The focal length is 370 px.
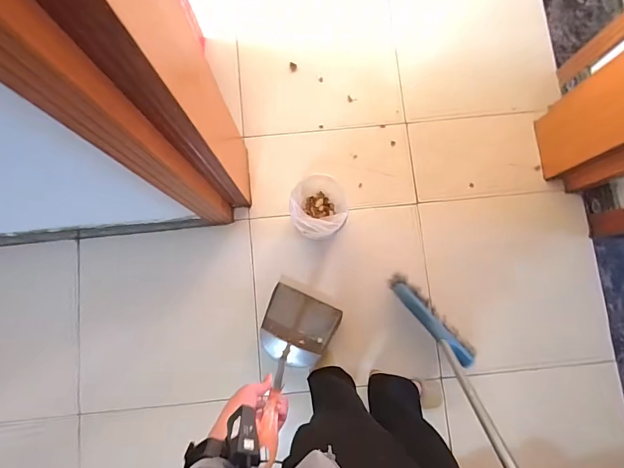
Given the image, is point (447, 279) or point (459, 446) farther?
point (447, 279)

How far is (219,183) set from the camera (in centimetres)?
108.9

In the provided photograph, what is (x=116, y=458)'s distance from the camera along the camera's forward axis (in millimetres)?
1316

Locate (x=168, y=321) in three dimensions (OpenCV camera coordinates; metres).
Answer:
(-0.557, 0.342, 1.457)

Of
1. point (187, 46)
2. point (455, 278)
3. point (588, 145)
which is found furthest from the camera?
point (455, 278)

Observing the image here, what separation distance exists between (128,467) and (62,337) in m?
0.574

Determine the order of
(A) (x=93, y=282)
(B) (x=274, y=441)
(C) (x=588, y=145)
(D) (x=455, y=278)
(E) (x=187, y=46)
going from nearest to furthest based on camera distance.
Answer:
(B) (x=274, y=441)
(E) (x=187, y=46)
(C) (x=588, y=145)
(A) (x=93, y=282)
(D) (x=455, y=278)

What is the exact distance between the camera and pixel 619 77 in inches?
42.75

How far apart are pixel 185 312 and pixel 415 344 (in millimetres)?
882

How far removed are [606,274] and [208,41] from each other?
1792 mm

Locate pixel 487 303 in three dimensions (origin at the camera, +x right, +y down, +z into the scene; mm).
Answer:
(740, 292, 1578)

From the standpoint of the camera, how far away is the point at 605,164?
1201 millimetres

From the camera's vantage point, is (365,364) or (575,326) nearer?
(365,364)

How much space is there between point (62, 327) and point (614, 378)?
2153 millimetres

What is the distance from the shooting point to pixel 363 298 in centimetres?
133.8

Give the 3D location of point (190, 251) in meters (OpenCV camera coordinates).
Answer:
(-0.472, 0.068, 1.456)

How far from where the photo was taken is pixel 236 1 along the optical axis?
1546mm

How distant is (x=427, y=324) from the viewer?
1143 mm

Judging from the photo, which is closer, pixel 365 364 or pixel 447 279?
pixel 365 364

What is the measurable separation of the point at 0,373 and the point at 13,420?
17.8 cm

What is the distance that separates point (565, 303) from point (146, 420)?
65.51 inches

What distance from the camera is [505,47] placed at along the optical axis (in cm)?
160.3

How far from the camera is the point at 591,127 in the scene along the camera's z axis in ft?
3.910
